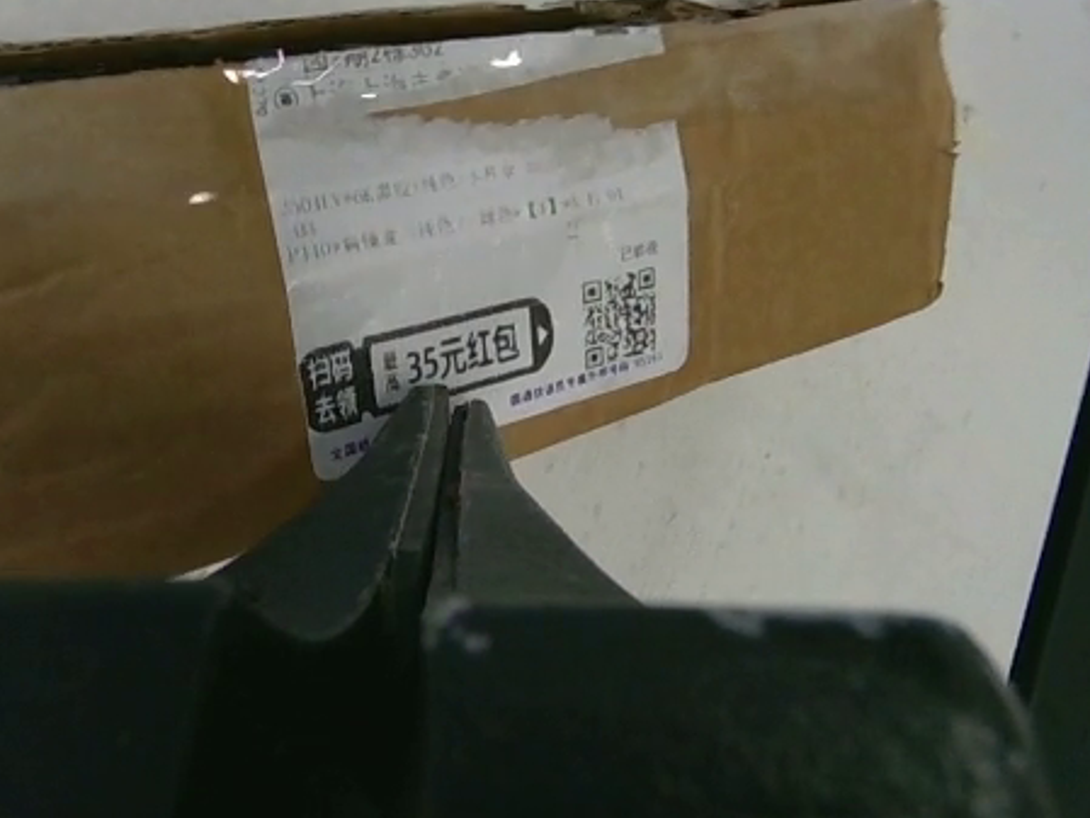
From the viewpoint of the camera, is the box located at (3, 348) to the right or left of the white printed label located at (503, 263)?
left
Based on the photo, is the white printed label narrow enough to grip with fingers that open to 0.1 meters? (Y/N)
Y
